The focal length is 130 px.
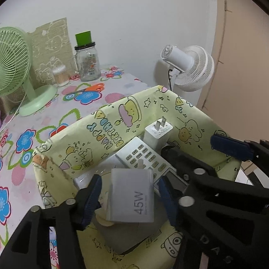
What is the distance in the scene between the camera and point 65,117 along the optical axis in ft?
0.934

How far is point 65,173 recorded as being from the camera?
0.481ft

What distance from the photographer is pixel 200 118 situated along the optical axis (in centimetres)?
14.4

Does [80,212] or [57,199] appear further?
[57,199]

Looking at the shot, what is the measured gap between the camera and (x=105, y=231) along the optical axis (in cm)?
12.8

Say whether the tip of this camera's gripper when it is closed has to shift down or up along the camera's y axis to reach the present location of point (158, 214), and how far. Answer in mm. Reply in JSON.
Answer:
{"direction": "down", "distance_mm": 63}

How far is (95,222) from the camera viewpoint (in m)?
0.135

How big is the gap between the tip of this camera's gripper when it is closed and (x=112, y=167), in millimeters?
68

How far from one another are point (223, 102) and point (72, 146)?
3.876 feet

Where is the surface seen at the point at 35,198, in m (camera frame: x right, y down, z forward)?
(-0.176, 0.111, 0.154)

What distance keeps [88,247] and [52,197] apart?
2.06 inches

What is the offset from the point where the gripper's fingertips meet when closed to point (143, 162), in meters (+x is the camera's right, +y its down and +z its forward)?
(0.019, -0.006, 0.046)

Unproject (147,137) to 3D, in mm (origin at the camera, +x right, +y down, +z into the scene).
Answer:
(20, 5, 187)

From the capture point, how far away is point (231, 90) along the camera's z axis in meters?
0.766

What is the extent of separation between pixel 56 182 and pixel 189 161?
0.129m

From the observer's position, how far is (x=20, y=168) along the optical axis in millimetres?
190

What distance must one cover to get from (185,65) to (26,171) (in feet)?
2.401

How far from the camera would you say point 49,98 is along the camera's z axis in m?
0.347

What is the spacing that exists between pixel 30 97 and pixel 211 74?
2.544ft

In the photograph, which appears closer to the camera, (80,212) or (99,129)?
(80,212)

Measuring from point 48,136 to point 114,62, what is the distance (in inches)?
18.84

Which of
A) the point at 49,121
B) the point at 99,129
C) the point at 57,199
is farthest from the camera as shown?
the point at 49,121

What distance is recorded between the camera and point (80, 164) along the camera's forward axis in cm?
15.8

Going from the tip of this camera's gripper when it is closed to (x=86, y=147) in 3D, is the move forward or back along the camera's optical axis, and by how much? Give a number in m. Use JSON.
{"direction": "forward", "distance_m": 0.023}

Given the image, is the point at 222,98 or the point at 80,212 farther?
the point at 222,98

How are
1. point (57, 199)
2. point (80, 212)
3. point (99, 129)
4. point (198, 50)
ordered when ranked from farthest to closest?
point (198, 50) → point (99, 129) → point (57, 199) → point (80, 212)

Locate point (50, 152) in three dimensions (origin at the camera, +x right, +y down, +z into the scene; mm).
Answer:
(-92, 18, 117)
